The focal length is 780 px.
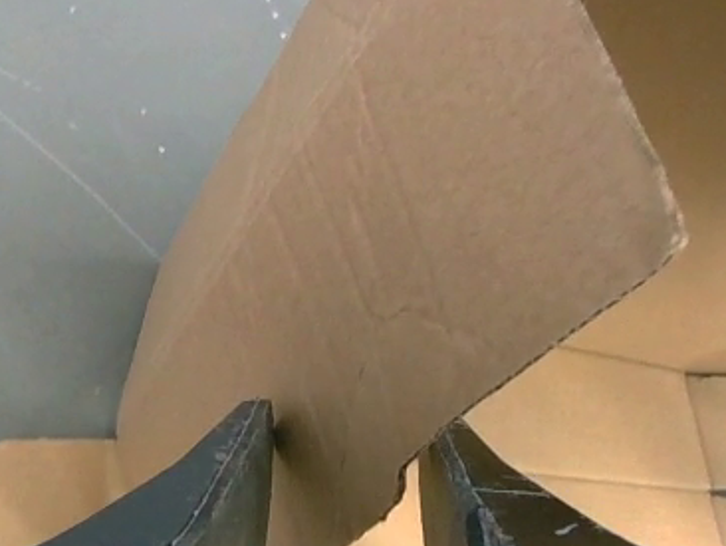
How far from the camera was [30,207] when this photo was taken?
0.803 feet

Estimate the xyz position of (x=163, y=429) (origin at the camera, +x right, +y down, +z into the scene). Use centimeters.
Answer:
(-5.1, 4.0, 19.6)

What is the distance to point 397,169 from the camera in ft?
0.41

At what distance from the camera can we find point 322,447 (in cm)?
13.9

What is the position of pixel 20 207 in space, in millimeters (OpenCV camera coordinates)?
(-109, -21, 243)

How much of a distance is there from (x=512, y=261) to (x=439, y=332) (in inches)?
0.68

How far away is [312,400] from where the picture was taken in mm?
141

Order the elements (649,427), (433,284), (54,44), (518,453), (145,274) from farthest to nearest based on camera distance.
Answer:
(649,427), (518,453), (54,44), (145,274), (433,284)

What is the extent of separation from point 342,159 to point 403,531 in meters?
0.16

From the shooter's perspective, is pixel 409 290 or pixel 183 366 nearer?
pixel 409 290

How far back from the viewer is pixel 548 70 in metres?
0.10

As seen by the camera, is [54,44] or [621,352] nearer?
[54,44]

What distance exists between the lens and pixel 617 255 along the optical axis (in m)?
0.09

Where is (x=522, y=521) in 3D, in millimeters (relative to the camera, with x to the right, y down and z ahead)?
(18, 28, 87)

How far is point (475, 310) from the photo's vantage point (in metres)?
0.11

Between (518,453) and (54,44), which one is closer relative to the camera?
(54,44)

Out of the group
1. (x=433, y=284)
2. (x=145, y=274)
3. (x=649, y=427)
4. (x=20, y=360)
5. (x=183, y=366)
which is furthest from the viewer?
(x=649, y=427)

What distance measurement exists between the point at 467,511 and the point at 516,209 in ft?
0.13

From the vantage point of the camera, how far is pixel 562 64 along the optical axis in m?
0.10

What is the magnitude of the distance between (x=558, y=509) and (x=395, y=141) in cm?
6.3

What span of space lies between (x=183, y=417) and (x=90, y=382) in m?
0.06

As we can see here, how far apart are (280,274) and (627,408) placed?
242 millimetres

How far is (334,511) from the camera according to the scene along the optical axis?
136 millimetres
